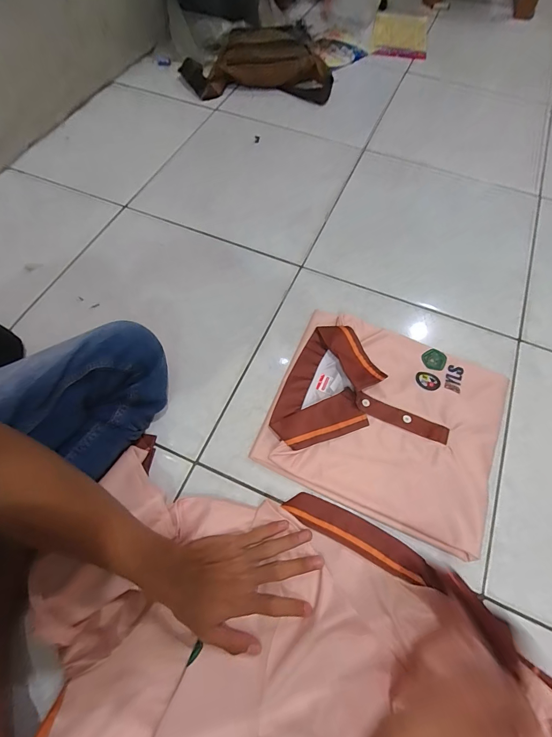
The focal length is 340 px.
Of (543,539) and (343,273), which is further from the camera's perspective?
(343,273)

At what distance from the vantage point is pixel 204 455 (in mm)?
487

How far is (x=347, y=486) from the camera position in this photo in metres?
0.46

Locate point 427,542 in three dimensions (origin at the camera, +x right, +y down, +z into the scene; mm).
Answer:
(193, 220, 430)

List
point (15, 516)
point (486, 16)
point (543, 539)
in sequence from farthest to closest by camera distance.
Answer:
point (486, 16) > point (543, 539) > point (15, 516)

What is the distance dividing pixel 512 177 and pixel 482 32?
2.158ft

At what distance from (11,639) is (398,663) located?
41.2 centimetres

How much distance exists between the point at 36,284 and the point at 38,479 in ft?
1.65

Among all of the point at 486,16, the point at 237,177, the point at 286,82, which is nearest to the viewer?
the point at 237,177

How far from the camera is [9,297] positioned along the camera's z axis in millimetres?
660

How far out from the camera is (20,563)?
0.39 m

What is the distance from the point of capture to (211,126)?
0.85 metres

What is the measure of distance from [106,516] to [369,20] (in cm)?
161.8

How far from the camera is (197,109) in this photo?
90.5 centimetres

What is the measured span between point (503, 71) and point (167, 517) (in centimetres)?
144.2

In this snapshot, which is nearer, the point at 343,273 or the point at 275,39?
the point at 343,273

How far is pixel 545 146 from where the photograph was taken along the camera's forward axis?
2.931ft

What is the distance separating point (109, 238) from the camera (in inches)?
26.89

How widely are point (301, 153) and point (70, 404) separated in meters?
0.72

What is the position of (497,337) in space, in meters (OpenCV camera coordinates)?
(0.383, -0.053, 0.586)

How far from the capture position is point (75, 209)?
0.73 metres

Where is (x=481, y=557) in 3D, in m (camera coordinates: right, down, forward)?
(0.257, 0.236, 0.423)

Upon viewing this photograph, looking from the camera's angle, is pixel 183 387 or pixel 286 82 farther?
pixel 286 82
